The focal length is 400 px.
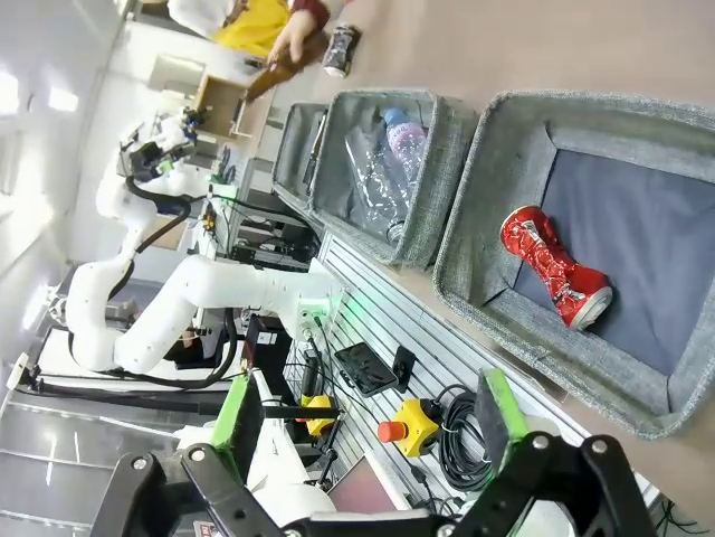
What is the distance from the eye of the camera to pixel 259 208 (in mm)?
2308

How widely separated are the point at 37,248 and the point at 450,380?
4.411m

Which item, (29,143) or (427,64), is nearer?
(427,64)

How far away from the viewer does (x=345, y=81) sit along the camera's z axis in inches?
35.17

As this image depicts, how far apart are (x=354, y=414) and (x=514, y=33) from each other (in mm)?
787

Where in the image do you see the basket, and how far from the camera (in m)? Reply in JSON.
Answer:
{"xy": [468, 224], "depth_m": 0.408}

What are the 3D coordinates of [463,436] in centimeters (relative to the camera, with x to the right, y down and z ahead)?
(17.1, 25.7, 61.1)

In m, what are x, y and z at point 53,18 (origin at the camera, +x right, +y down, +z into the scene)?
(-2.570, -2.189, 2.181)

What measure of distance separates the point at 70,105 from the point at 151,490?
4.723 metres

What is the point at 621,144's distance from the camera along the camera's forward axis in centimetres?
31.0

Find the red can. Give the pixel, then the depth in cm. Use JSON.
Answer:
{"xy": [553, 270], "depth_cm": 32.7}

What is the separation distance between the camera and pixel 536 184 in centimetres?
39.8

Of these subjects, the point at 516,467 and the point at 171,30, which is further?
the point at 171,30

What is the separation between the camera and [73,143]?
3.617 m

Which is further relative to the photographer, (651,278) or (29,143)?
(29,143)

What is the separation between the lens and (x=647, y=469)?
0.829 feet

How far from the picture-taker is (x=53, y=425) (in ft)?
8.025

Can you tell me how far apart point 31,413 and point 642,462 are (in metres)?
3.711

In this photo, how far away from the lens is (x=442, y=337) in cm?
70.4
